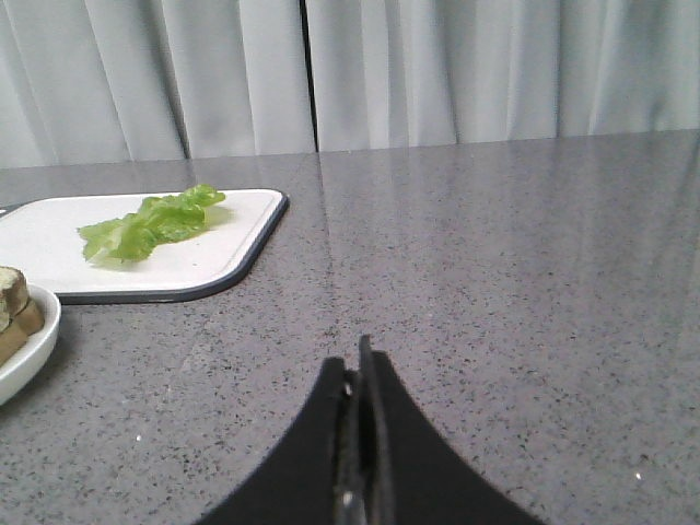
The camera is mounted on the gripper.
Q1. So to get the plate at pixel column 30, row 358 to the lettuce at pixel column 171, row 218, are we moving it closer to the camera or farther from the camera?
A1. farther

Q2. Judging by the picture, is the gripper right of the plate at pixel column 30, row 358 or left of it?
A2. right

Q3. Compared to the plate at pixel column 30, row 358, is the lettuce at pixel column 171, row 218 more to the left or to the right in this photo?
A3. right

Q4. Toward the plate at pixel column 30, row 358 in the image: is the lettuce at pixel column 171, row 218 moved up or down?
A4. down

